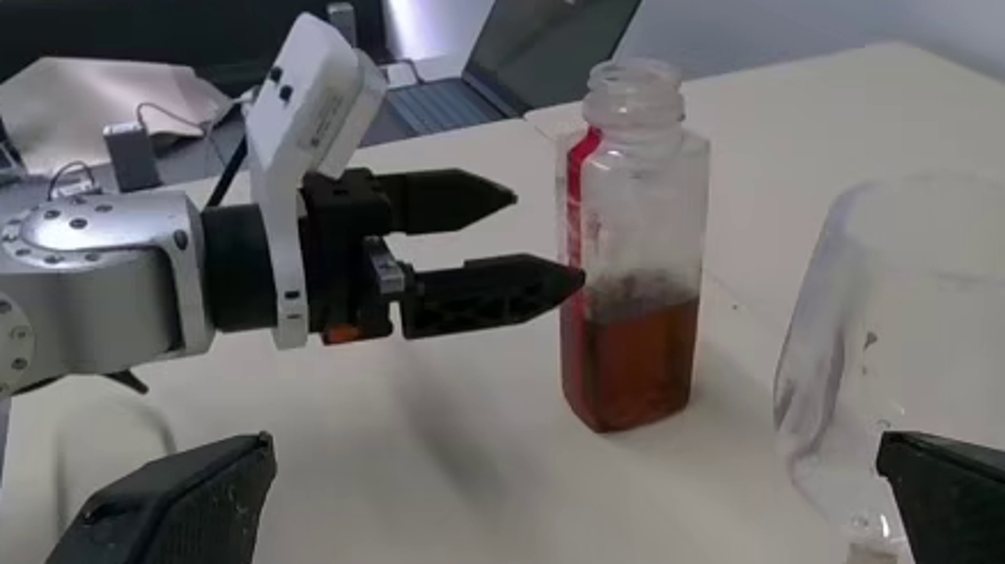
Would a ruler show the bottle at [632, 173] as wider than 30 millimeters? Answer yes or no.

Yes

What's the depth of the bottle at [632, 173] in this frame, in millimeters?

The bottle at [632, 173] sits about 341 millimeters away.

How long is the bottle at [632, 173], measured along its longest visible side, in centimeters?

I'd guess 15.8 centimeters.

